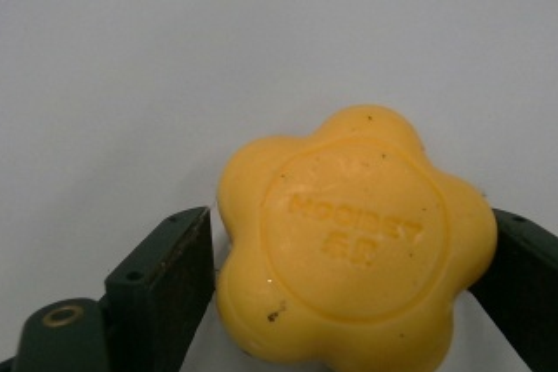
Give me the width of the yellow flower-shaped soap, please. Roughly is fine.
approximately 5 centimetres
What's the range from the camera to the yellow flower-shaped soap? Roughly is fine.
approximately 8 centimetres
